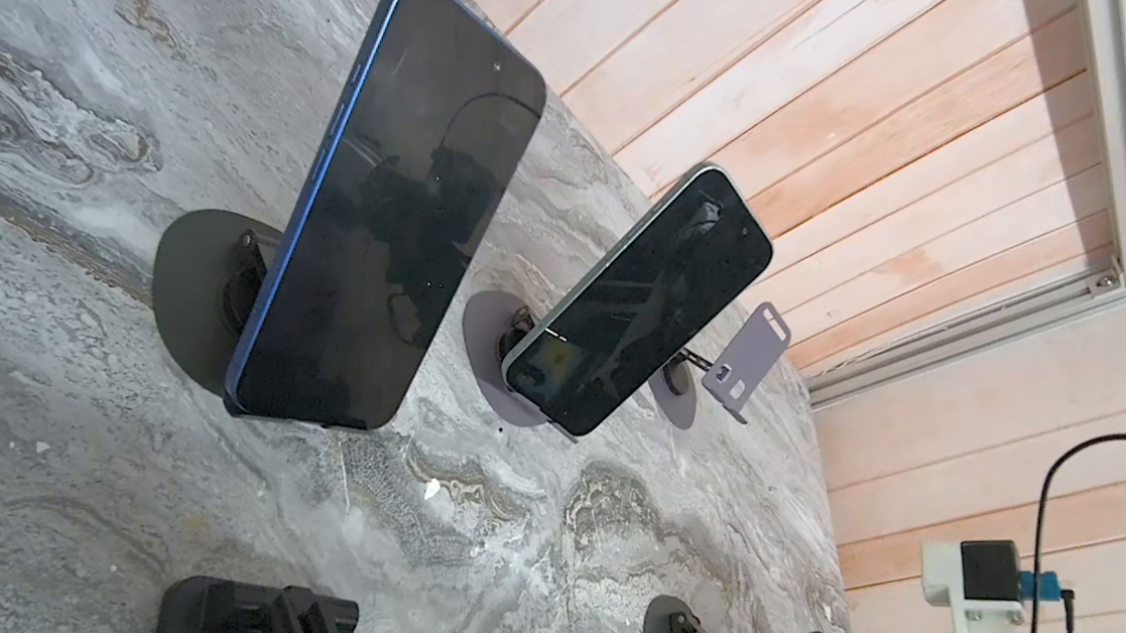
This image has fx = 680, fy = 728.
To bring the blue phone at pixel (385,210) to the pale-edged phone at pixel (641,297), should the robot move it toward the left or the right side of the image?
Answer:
right
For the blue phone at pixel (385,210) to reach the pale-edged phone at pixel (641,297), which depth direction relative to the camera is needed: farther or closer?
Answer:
farther
